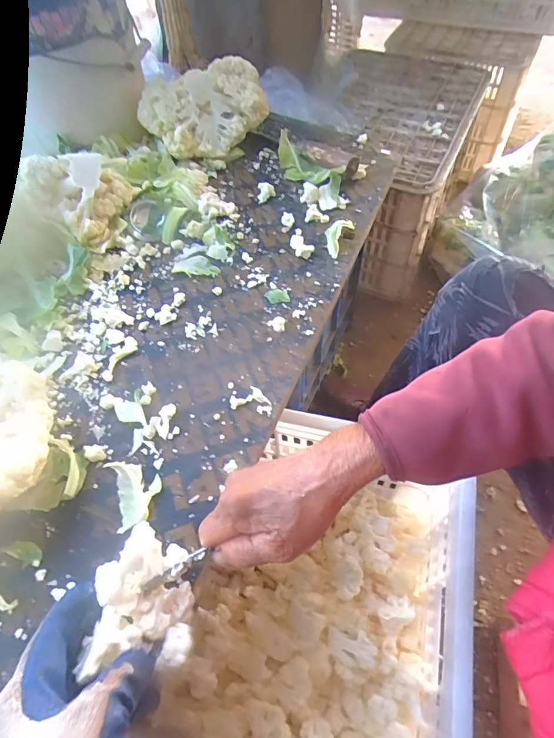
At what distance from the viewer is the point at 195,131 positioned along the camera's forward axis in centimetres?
60.9

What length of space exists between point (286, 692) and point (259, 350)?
34.9 centimetres

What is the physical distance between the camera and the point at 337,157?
0.596 m

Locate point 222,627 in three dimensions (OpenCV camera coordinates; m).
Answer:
(-0.061, 0.288, 0.493)

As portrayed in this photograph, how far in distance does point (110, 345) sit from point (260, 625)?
0.350 meters

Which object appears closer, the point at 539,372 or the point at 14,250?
the point at 539,372

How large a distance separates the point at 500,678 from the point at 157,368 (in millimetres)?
598

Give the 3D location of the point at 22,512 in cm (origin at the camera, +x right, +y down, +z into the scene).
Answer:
(-21.2, 12.0, 36.9)

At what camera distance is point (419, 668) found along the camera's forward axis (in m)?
0.444

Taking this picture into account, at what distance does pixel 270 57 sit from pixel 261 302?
2.250 feet

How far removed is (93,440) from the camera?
40.4cm

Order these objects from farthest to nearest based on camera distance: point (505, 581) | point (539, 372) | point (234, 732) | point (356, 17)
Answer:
point (356, 17) > point (505, 581) > point (234, 732) > point (539, 372)

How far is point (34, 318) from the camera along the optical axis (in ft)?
1.563

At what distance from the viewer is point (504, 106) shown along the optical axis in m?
0.984

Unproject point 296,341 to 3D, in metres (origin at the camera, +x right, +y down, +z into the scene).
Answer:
(0.020, -0.030, 0.471)

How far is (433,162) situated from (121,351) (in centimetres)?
63.0

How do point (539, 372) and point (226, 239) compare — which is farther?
point (226, 239)

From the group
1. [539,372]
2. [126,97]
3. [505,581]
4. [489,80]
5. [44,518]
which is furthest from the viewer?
[489,80]

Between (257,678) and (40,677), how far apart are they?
11.30 inches

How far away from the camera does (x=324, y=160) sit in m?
0.610

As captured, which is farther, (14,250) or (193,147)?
(193,147)

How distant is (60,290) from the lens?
0.502 metres

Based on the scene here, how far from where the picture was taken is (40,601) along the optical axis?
0.335 m
